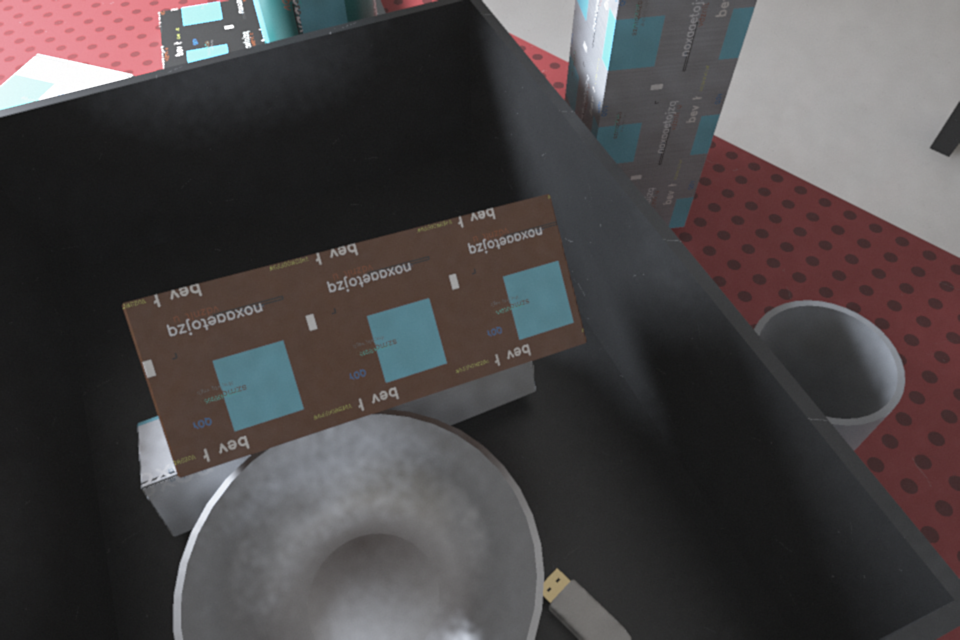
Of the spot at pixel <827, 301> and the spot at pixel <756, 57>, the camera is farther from the spot at pixel <756, 57>.
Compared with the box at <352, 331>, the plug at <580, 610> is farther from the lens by 0.07 m.
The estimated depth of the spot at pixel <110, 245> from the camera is 0.47 m.
